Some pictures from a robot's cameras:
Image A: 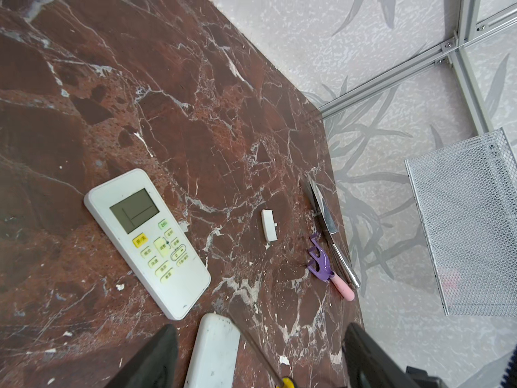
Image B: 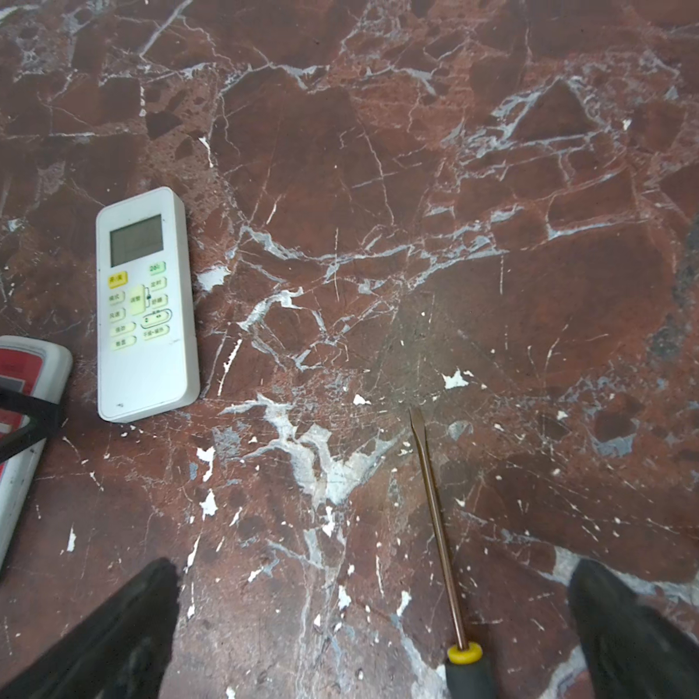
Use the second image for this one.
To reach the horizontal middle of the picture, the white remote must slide right.
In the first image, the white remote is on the left.
